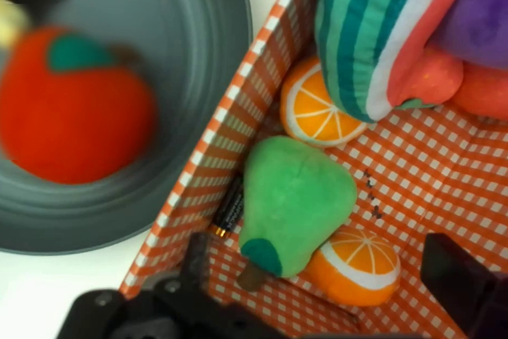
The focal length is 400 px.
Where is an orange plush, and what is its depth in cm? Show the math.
Position in the image: (357, 267)
Opposite edges: (331, 299), (382, 239)
Span in pixels = √((382 - 331)² + (299 - 239)²) = 79 px
Actual span ≈ 4.9 cm
Depth = focal length × actual span / span in pixels = 400 × 4.9 / 79 = 24.8 cm
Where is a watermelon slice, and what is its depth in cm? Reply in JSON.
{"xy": [360, 59], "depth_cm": 16.9}
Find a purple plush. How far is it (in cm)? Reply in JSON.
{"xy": [500, 32], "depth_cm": 16.1}
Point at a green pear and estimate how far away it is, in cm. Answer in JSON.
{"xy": [295, 199], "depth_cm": 21.4}
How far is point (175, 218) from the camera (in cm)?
18.5
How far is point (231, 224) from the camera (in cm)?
26.5
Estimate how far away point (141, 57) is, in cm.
25.4
